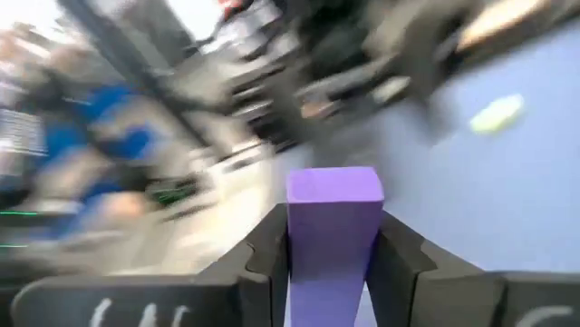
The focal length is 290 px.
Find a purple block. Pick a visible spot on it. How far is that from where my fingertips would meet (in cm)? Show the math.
Where the fingertips would meet: at (320, 215), depth ~ 10.9 cm
Purple block: at (335, 196), depth ~ 7.5 cm
Forward = object depth - fingertip depth = 7.5 - 10.9 = -3.4 cm
Right of the fingertips ~ 0.1 cm
Down from the fingertips ~ -1.0 cm
Straight-line distance = sqrt(forward**2 + right**2 + down**2) = sqrt((-3.4)**2 + 0.1**2 + (-1.0)**2) = 3.5 cm
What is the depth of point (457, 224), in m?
0.340
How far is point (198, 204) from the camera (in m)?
0.717
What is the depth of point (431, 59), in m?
0.183
